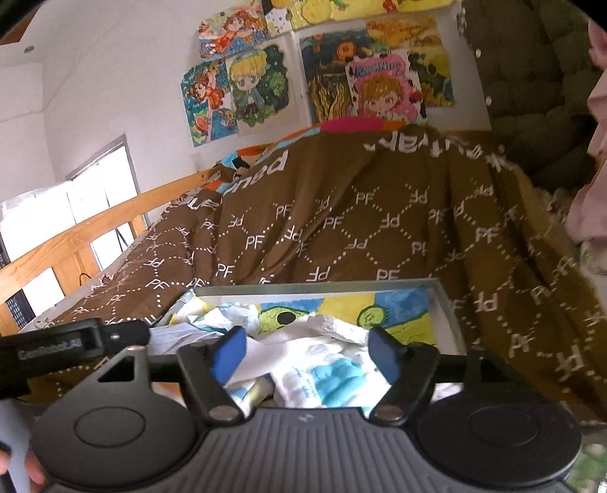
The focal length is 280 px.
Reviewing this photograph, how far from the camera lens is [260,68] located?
897mm

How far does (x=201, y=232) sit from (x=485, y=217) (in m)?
0.52

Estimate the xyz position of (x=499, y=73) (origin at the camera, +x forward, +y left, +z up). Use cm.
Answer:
(44.5, -47.0, 46.3)

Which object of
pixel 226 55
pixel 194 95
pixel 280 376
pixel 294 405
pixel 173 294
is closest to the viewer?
pixel 294 405

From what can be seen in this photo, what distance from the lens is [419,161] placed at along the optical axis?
0.49 metres

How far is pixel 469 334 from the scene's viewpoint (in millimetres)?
264

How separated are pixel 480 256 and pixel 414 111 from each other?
742 millimetres

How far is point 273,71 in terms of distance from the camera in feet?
2.92

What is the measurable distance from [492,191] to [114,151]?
1790 mm

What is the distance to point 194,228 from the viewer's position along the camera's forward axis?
0.60 meters

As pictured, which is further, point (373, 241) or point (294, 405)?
point (373, 241)

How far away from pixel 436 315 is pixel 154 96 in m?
1.48

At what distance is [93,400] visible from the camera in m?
0.05

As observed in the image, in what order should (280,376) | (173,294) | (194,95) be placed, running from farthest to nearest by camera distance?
(194,95)
(173,294)
(280,376)

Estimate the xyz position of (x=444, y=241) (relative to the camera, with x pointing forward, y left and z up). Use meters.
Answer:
(0.391, -0.207, 0.032)

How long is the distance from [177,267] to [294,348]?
1.116 ft

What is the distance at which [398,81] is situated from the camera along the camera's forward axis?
0.79 metres

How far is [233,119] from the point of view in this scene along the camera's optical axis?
3.362 feet

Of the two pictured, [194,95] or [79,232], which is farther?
[194,95]

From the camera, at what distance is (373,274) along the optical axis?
1.311ft

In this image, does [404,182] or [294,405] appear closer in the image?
[294,405]

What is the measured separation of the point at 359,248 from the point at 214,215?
35.6 centimetres

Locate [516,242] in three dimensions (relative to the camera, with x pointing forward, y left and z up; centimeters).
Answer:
(33.5, -31.4, 3.0)
